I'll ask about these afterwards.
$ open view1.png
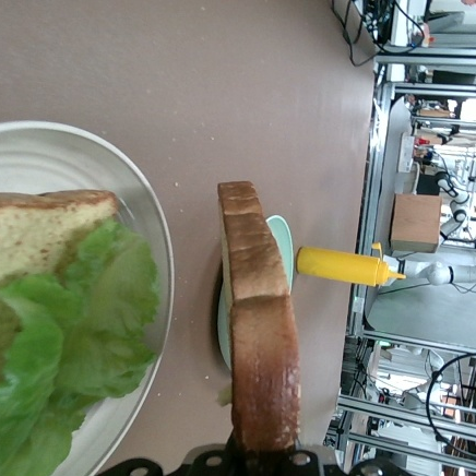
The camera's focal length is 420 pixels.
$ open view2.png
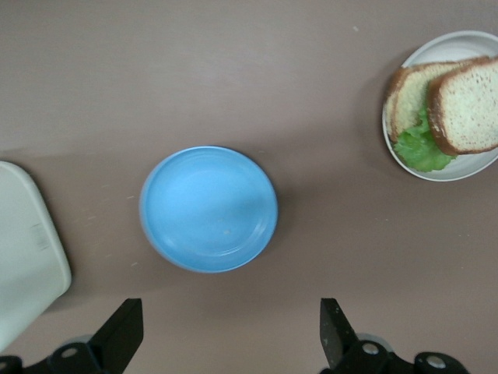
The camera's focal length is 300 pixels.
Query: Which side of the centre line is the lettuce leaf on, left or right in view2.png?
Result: Right.
